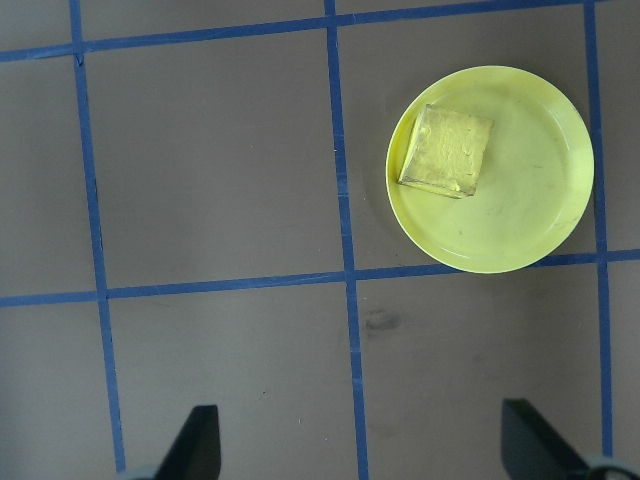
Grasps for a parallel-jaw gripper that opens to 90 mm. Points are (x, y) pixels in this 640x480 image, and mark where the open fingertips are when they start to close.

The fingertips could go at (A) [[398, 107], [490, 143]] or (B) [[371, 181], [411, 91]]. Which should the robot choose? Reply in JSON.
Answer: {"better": "A", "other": "slips"}

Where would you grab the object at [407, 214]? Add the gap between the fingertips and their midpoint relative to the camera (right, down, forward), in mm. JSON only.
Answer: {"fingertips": [[446, 204], [476, 111]], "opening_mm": 89, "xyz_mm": [127, -75, 427]}

